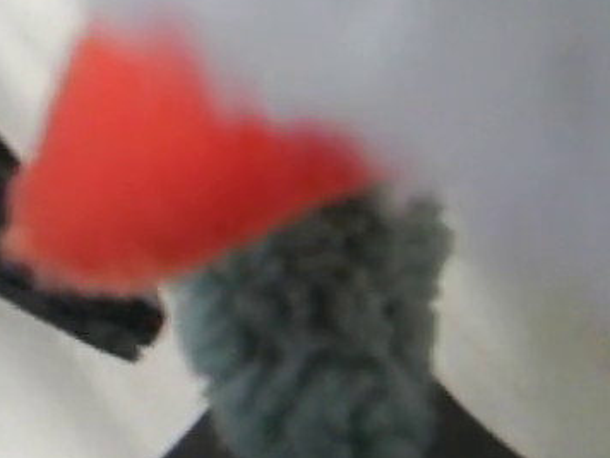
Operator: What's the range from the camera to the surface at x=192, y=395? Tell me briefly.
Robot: The surface at x=192, y=395 lies at roughly 19.3 centimeters from the camera.
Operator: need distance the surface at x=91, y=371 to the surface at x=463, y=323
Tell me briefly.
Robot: Straight-line distance, the surface at x=91, y=371 to the surface at x=463, y=323: 9.0 centimeters.
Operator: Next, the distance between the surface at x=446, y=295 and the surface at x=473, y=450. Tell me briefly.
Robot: The surface at x=446, y=295 and the surface at x=473, y=450 sit about 9.3 centimeters from each other.
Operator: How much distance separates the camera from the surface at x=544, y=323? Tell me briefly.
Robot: The camera sees the surface at x=544, y=323 at a depth of 16.5 centimeters.
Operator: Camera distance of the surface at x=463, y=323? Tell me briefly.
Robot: In this image, the depth of the surface at x=463, y=323 is roughly 17.0 centimeters.
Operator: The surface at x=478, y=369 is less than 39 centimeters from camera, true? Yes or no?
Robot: yes
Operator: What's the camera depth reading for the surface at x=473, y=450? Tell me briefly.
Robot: The range from the camera to the surface at x=473, y=450 is 8.0 centimeters.
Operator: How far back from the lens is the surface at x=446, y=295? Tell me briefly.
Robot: Relative to the camera, the surface at x=446, y=295 sits at a depth of 17.2 centimeters.
